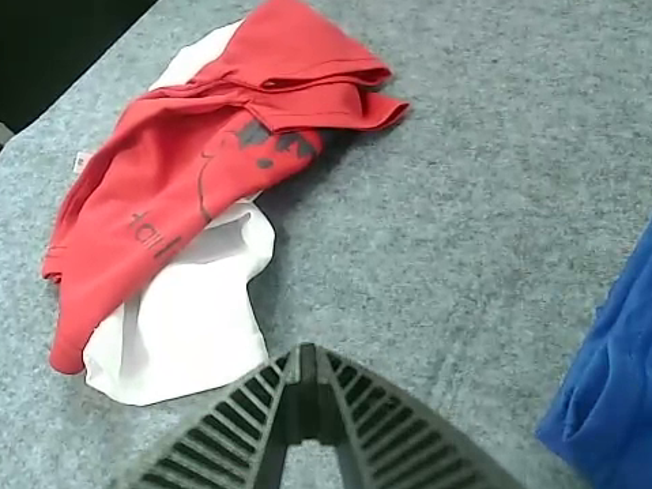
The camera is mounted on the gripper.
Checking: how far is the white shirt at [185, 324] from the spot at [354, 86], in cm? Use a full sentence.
The estimated distance from the spot at [354, 86] to the white shirt at [185, 324] is 19.5 cm.
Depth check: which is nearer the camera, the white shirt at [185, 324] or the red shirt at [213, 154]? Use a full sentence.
Between the red shirt at [213, 154] and the white shirt at [185, 324], the nearer to the camera turns out to be the white shirt.
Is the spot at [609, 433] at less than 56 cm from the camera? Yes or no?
Yes
